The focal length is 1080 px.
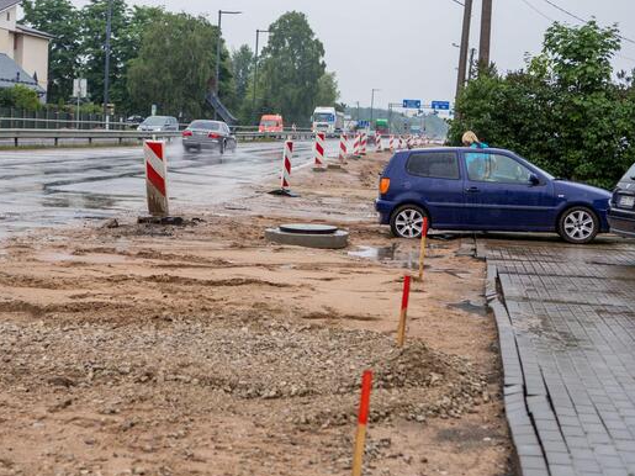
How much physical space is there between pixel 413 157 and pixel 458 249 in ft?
7.51

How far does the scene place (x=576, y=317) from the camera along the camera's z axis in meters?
10.2

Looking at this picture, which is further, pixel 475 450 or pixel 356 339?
pixel 356 339

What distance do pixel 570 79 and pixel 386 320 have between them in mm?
16635

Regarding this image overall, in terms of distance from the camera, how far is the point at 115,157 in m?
39.9

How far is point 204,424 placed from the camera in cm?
604

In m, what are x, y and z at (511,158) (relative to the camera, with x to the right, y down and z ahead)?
(3.20, -1.32, 17.89)

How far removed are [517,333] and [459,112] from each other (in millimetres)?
21849

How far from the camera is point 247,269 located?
40.5 feet

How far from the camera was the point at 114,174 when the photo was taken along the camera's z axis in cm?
2900

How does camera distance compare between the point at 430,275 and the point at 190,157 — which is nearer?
the point at 430,275

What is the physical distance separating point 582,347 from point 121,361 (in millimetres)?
3775

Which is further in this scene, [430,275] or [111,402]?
[430,275]

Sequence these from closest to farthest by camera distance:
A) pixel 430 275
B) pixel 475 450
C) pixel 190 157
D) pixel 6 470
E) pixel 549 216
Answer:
pixel 6 470, pixel 475 450, pixel 430 275, pixel 549 216, pixel 190 157

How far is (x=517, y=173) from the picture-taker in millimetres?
17817

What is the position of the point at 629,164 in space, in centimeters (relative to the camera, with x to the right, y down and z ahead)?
(690, -162, 2397)

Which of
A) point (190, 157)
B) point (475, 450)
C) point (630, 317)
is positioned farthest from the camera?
point (190, 157)

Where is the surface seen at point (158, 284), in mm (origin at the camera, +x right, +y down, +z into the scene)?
(-1584, 461, 10685)

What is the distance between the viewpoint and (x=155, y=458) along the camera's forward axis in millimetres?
5412

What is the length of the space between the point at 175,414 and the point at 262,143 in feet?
233

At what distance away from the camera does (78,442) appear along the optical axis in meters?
5.60

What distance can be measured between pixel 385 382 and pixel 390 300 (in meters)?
3.56

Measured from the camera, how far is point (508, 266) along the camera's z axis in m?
14.1
